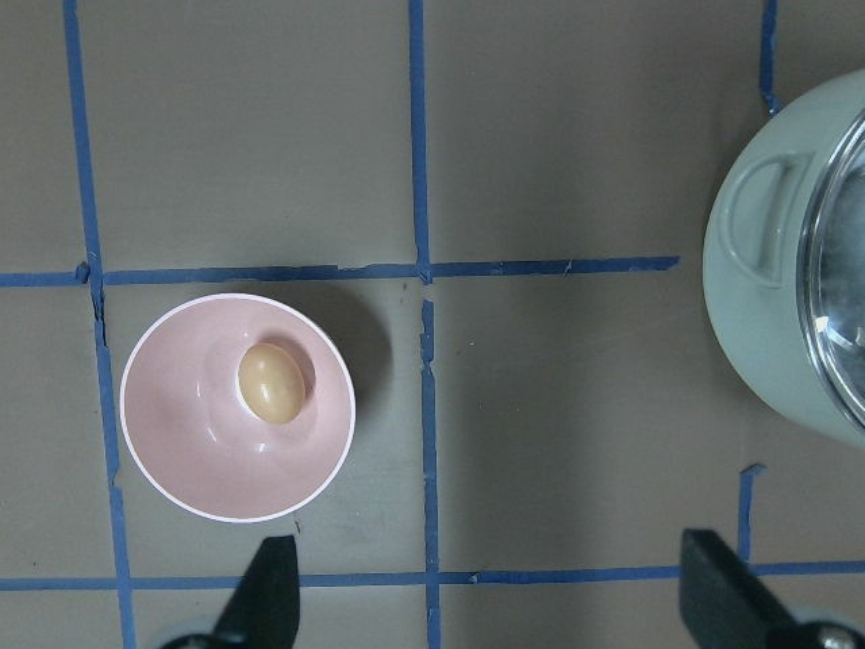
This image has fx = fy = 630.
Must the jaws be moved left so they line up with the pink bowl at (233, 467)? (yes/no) Yes
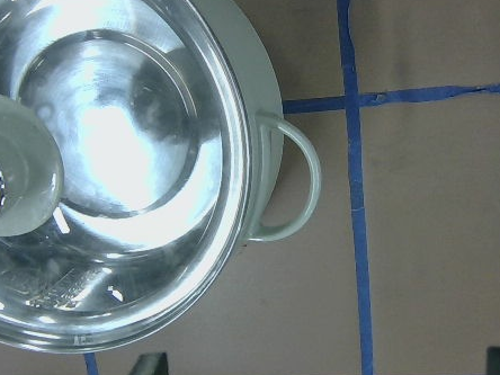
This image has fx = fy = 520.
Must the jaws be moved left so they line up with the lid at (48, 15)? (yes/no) Yes
